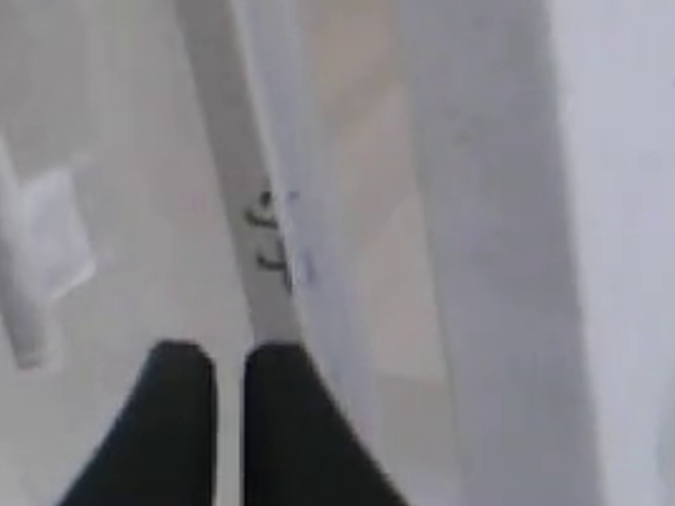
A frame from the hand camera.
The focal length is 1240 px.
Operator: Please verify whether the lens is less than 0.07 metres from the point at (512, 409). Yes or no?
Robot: No
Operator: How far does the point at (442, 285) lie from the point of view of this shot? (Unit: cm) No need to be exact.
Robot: 15 centimetres
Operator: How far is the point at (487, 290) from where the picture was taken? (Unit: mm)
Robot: 144 millimetres
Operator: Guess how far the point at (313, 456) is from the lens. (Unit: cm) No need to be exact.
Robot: 10 centimetres
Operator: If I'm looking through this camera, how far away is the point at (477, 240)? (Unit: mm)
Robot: 141 millimetres
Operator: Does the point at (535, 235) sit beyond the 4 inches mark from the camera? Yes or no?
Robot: Yes
